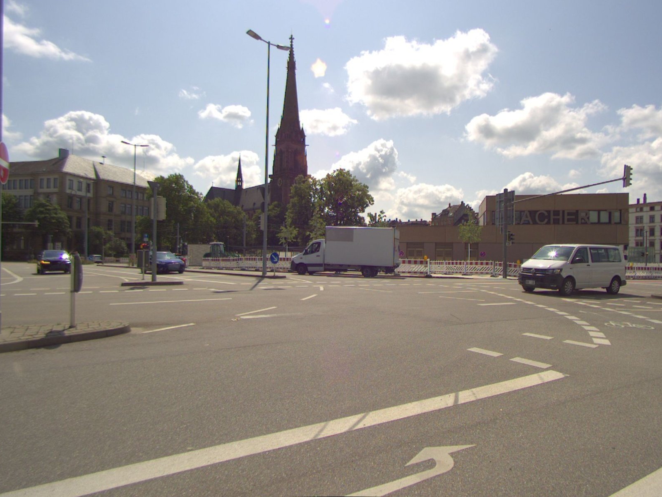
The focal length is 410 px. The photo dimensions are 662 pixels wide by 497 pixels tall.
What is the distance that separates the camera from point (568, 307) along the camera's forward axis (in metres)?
11.0

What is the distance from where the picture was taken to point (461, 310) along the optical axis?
9.95 m

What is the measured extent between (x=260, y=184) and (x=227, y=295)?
11.6 m

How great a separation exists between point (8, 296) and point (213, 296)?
5.00 meters

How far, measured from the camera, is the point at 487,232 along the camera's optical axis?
41.4 meters

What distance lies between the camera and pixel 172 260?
1043 inches

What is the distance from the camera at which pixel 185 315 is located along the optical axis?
27.5 feet

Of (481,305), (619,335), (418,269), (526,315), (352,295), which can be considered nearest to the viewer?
(619,335)

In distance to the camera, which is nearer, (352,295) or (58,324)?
(58,324)

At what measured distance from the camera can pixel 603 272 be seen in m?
16.2

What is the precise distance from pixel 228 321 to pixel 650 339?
7685 mm

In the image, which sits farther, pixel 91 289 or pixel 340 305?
pixel 91 289

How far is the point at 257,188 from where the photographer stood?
22193mm

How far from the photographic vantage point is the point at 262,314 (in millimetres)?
8598

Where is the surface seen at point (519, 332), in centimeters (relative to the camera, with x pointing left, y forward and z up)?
(-346, 736, -148)

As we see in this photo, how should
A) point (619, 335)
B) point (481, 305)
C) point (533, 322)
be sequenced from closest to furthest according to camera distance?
point (619, 335) → point (533, 322) → point (481, 305)

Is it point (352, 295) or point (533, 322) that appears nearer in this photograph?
point (533, 322)

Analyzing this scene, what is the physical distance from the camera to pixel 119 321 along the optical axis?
704 centimetres

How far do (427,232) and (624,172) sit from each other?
22.1 metres

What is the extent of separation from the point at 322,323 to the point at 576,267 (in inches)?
482

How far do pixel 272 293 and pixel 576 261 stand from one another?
465 inches

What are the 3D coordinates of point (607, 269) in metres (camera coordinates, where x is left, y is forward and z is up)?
(-11.26, 16.26, -0.83)

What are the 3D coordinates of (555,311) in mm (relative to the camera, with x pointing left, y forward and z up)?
(-5675, 10133, -1524)
